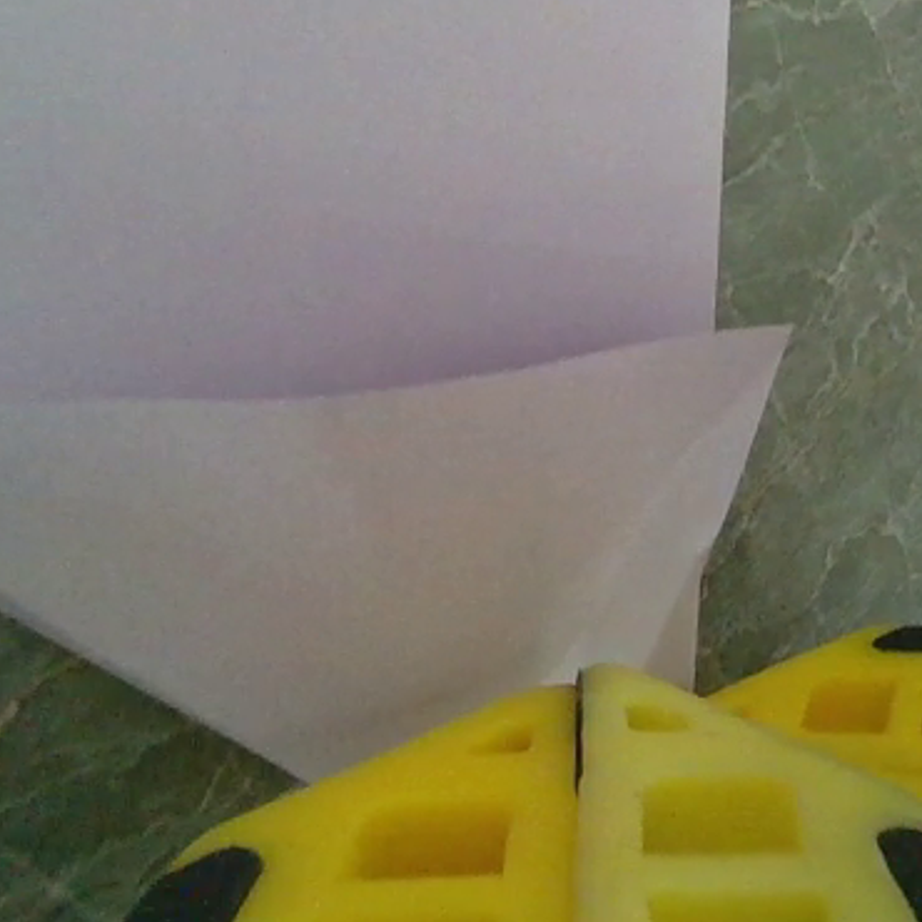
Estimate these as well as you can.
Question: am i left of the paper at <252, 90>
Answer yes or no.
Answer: no

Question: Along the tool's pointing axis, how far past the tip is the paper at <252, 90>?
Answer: About 15 mm, forward only.

